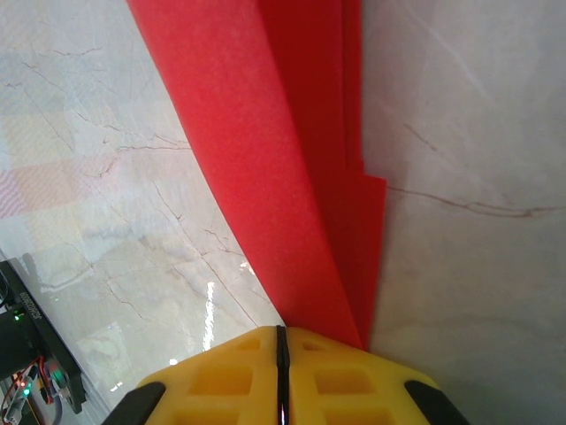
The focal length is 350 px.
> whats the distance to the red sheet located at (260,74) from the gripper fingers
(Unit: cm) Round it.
7 cm
